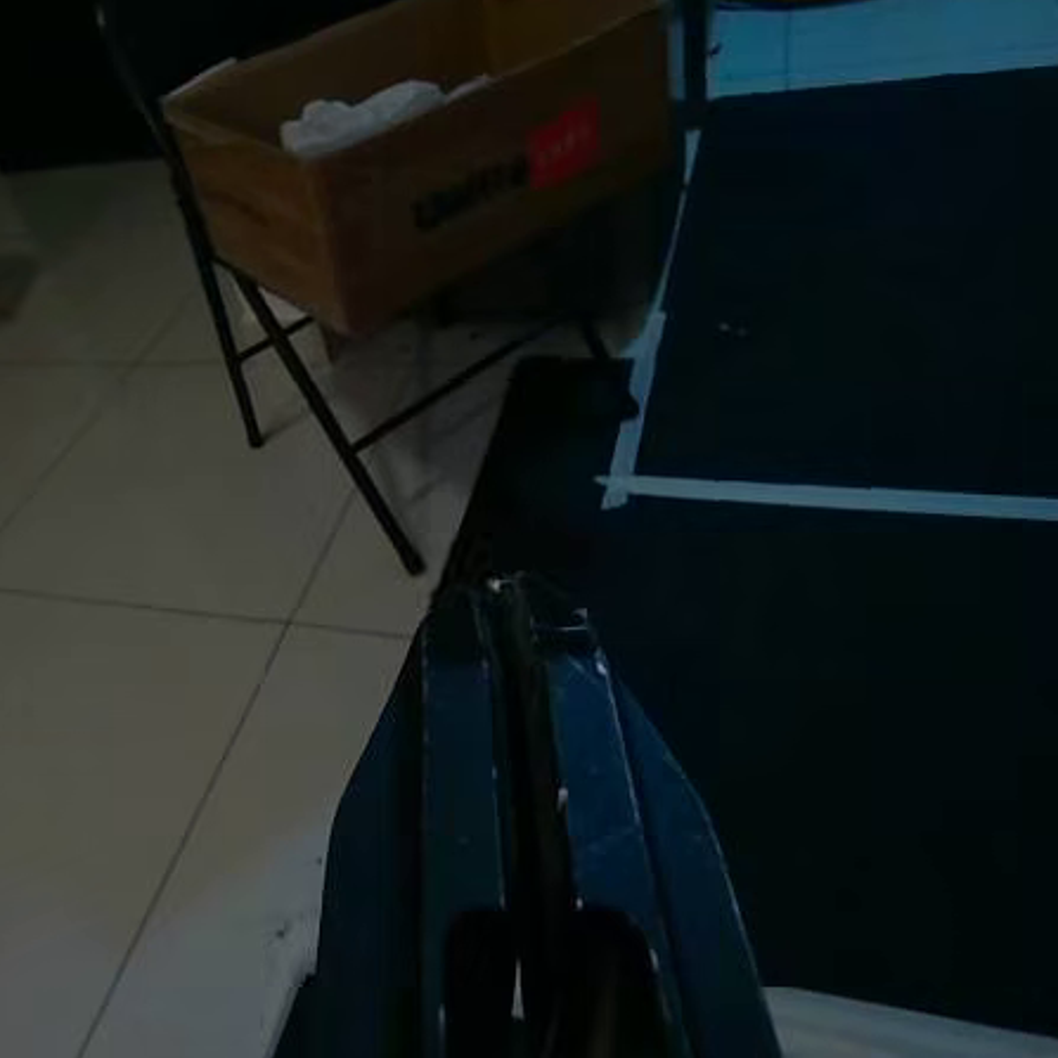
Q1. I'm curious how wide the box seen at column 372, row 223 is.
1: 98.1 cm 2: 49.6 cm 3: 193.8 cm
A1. 2

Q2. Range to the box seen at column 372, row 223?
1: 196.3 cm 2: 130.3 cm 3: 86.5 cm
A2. 3

